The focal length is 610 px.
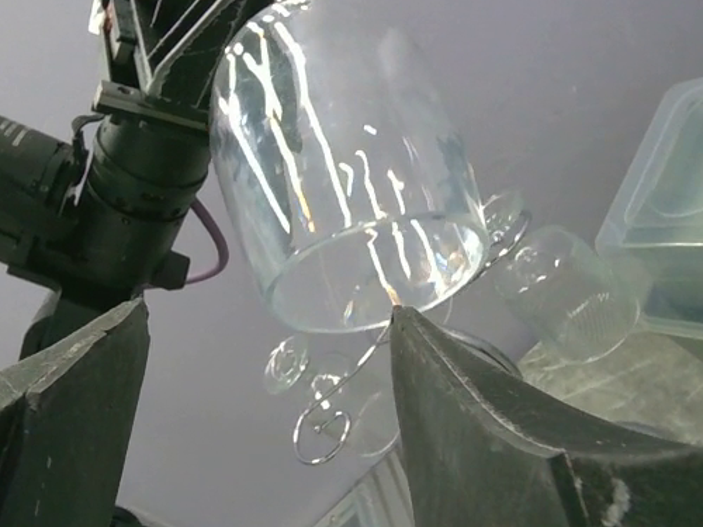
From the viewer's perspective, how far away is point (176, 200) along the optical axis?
307mm

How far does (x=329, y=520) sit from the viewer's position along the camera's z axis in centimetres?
87.6

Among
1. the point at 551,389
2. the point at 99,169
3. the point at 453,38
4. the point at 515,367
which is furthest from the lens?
the point at 515,367

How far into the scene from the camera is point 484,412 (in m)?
0.09

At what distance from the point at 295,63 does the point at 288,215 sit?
4.1 cm

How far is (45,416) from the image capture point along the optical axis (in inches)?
3.36

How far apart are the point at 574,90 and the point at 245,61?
0.63 m

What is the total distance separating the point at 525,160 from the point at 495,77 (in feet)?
0.35

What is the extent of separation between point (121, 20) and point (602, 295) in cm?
35.5

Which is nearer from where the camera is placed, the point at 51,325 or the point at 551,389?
the point at 51,325

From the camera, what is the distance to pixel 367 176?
14.0 centimetres

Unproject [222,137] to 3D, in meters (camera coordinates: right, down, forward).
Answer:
(-0.035, -0.035, 0.163)

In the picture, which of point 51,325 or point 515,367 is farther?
point 515,367

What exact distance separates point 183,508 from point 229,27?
2.501 feet

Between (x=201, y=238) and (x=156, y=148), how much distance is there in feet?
1.36

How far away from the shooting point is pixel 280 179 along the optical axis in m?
0.14

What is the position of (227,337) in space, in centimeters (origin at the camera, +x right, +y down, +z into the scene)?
(-15.4, 9.1, 74.0)

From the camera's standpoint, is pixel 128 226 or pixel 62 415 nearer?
pixel 62 415

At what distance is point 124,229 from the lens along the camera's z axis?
308mm

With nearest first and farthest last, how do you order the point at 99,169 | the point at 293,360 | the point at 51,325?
the point at 99,169
the point at 51,325
the point at 293,360

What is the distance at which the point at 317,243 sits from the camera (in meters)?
0.14

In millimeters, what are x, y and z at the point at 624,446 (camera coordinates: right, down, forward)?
(29, 20, 69)

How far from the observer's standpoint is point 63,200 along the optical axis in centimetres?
29.6
